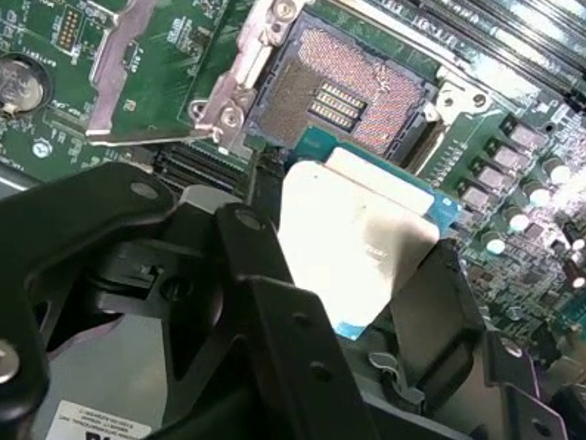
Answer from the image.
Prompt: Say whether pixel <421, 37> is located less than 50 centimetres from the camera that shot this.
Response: yes

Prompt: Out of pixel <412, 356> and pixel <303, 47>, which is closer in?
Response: pixel <412, 356>

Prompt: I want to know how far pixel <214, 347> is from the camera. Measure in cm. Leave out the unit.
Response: 9.6

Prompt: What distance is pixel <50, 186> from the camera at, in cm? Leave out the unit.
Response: 9.6

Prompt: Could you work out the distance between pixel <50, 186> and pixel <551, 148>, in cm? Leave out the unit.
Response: 20.3

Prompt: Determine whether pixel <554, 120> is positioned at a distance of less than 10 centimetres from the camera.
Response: no

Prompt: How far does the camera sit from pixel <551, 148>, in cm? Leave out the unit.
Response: 23.7

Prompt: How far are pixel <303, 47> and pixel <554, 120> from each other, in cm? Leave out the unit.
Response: 10.3

